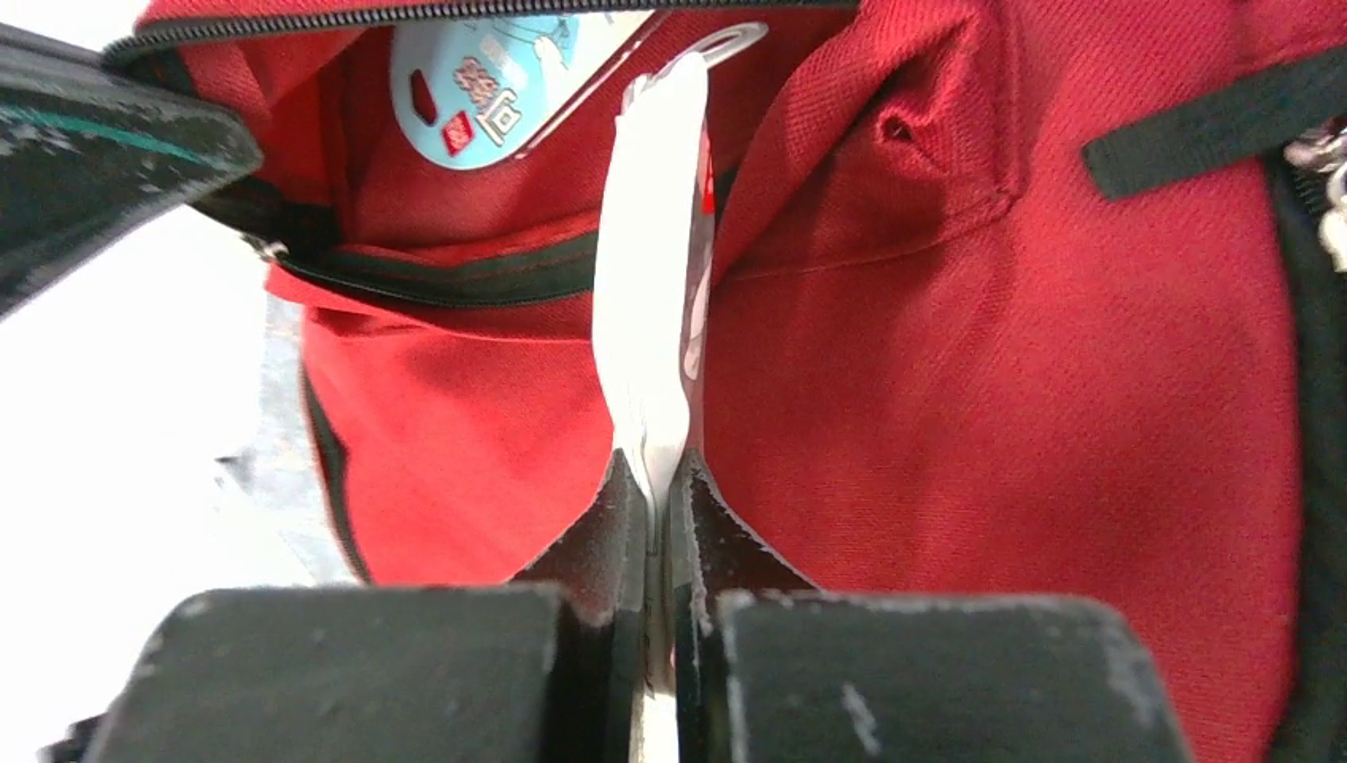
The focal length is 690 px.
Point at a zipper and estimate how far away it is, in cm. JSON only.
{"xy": [161, 35], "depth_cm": 12.5}
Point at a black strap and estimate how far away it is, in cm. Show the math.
Location: (1250, 118)
Edge pixels: (1211, 94), (1238, 160)
Apparent span = sqrt((1238 - 1211)**2 + (160 - 94)**2) = 71 px
Actual span ~ 1.0 cm
Depth = focal length * actual span / apparent span = 690 * 1.0 / 71 = 9.7 cm
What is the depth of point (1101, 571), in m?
0.113
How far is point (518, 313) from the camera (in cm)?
19.4
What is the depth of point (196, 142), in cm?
13.9
